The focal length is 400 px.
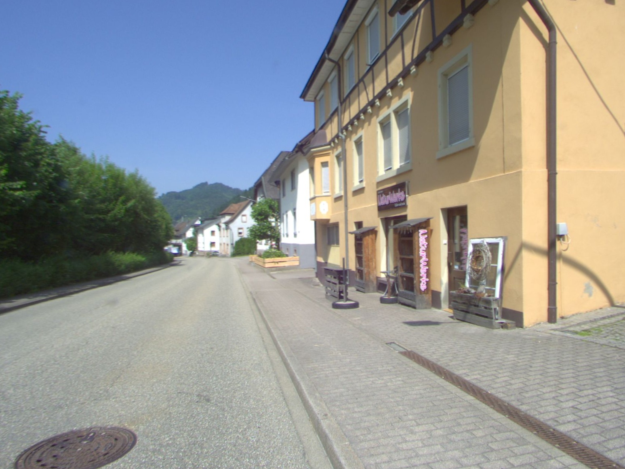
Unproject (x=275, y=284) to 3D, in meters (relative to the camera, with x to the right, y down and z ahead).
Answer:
(-1.76, 2.28, 18.84)

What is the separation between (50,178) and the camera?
1838 centimetres

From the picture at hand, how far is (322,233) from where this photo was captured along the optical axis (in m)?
19.3

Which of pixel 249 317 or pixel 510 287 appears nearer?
pixel 510 287

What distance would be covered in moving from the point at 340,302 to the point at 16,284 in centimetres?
1277

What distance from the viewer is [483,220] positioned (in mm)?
7007

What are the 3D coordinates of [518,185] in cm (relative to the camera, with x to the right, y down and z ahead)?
(319, -72, 617)

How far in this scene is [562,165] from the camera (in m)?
6.25

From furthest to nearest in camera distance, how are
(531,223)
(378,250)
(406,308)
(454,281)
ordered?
(378,250) > (406,308) > (454,281) > (531,223)

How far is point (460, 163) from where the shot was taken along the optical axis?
773 centimetres

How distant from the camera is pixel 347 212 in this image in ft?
48.9

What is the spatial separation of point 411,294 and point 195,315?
5.19 metres

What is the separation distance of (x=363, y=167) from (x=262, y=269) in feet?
53.5

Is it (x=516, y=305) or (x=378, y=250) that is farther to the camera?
(x=378, y=250)

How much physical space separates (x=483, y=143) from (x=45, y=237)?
78.3ft

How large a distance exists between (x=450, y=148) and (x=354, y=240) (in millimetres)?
6368

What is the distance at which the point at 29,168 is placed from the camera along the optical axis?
1813cm

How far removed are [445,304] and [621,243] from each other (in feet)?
10.5

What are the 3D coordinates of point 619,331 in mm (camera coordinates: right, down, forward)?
(4276, 1295, 5511)

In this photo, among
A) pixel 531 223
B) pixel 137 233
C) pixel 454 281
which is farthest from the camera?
pixel 137 233

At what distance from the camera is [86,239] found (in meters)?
28.1

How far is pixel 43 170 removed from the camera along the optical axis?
1710cm

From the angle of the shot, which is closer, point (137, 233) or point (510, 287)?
point (510, 287)
